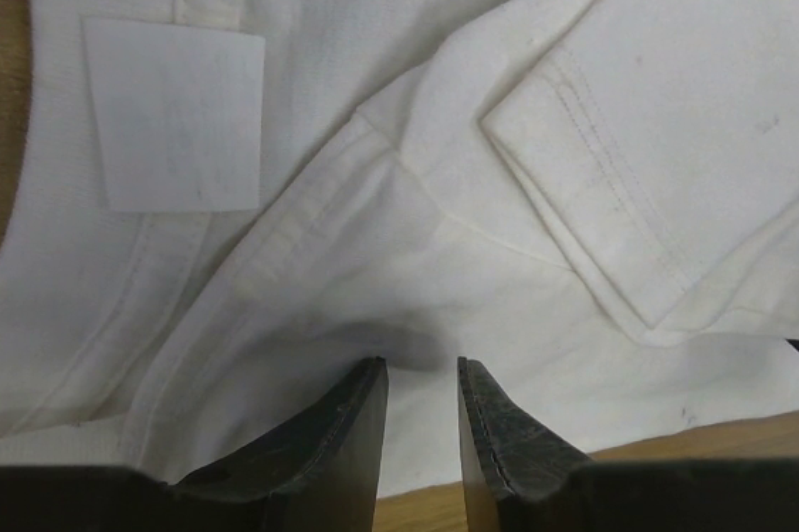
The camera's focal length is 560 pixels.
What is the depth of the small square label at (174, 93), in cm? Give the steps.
True span ~ 3.1 cm
Opposite edges: (174, 26), (174, 212)
Span in pixels = 212 - 26 = 186 px
Depth = focal length * true span / span in pixels = 560 * 3.1 / 186 = 9.3 cm
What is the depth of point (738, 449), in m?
0.332
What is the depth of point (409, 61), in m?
0.109
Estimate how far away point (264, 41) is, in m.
0.097
